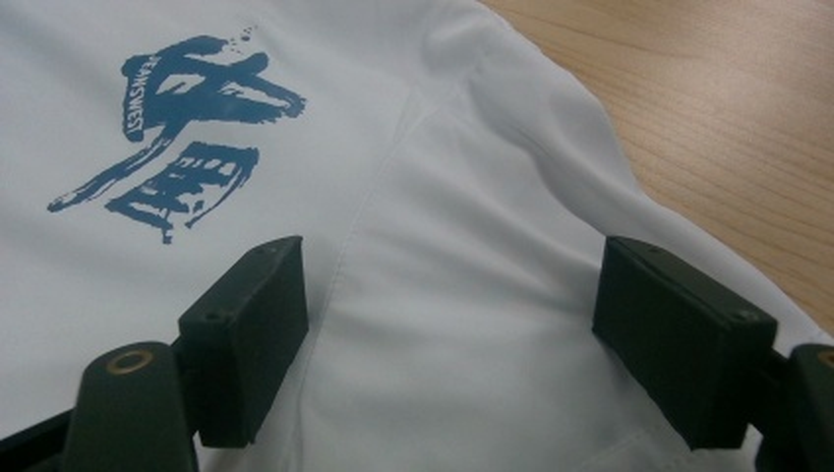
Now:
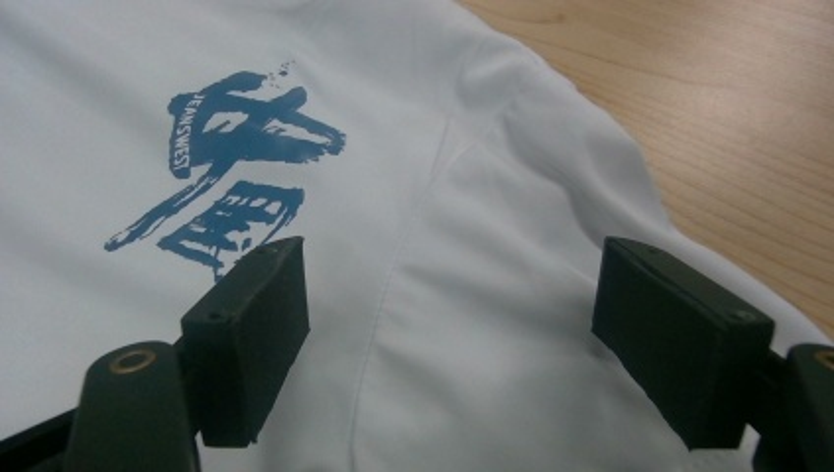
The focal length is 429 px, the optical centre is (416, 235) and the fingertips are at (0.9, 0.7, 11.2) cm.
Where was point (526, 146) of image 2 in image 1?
[491, 110]
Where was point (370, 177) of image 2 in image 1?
[329, 140]
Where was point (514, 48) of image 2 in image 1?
[480, 11]
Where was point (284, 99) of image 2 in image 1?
[244, 63]
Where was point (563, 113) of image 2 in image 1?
[528, 74]
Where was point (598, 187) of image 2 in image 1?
[566, 150]
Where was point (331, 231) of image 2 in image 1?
[287, 193]
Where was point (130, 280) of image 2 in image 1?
[77, 242]
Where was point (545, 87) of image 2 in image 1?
[510, 48]
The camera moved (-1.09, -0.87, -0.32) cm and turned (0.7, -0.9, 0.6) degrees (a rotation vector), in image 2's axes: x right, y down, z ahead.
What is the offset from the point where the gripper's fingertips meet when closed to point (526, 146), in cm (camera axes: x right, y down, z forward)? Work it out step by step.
Same point in image 1: (491, 110)
Lens distortion: small
Corrected for the turn = (491, 110) rotated by (-0.7, 0.9, -0.6) degrees = (496, 115)
Parallax in y = 115 - 146 = -31 px
Pixels from centre = 115 - 235 = -120 px
Depth = (focal length * move down - pixels from centre * move ahead) / parallax = (429 * (-0.87) - (-120) * (-0.32)) / (-31) = (-373.23 - 38.4) / (-31) = -411.63 / (-31) = 13.3 cm
Right of the camera = (x - centre x) * depth / focal length = (526 - 416) * 13.3 / 429 = 3.4 cm
Down from the camera = (y - centre y) * depth / focal length = (146 - 235) * 13.3 / 429 = -2.8 cm
From the fingertips = (right, down, depth) - fingertips = (3.4, -2.8, 13.3) - (0.9, 0.7, 11.2) = (2.5, -3.5, 2.1) cm
Is that point where the fingertips would close? no
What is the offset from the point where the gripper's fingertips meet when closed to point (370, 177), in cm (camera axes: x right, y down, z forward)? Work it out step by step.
Same point in image 1: (329, 140)
Lens distortion: small
Corrected for the turn = (329, 140) rotated by (-0.7, 0.9, -0.6) degrees = (335, 147)
Parallax in x = 335 - 370 = -35 px
Pixels from centre = 335 - 416 = -81 px
Depth = (focal length * move right - pixels from centre * move ahead) / parallax = (429 * (-1.09) - (-81) * (-0.32)) / (-35) = (-467.61 - 25.92) / (-35) = -493.53 / (-35) = 14.1 cm
Right of the camera = (x - centre x) * depth / focal length = (370 - 416) * 14.1 / 429 = -1.5 cm
Down from the camera = (y - centre y) * depth / focal length = (177 - 235) * 14.1 / 429 = -1.9 cm
From the fingertips = (right, down, depth) - fingertips = (-1.5, -1.9, 14.1) - (0.9, 0.7, 11.2) = (-2.4, -2.6, 2.9) cm
Is that point where the fingertips would close? no
